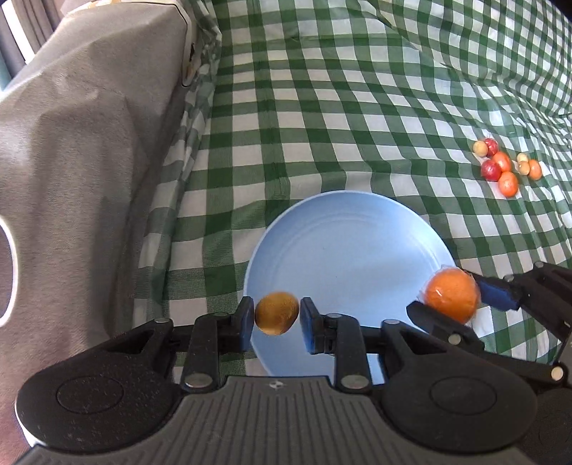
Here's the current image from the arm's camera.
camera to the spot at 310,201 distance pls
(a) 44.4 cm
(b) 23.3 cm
b
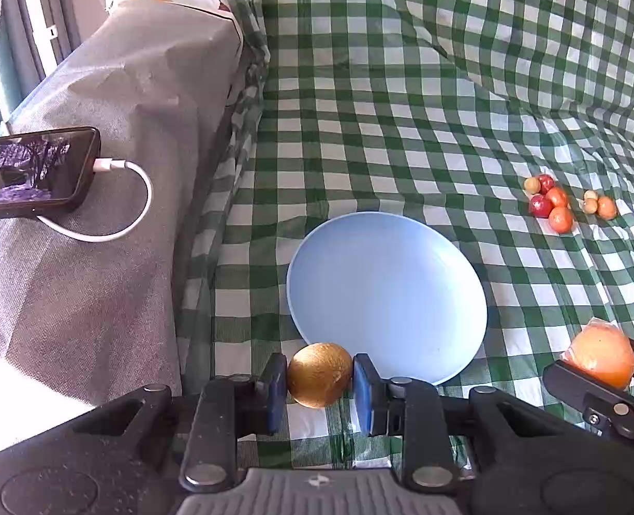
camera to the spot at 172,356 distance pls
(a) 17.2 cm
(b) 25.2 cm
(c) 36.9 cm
b
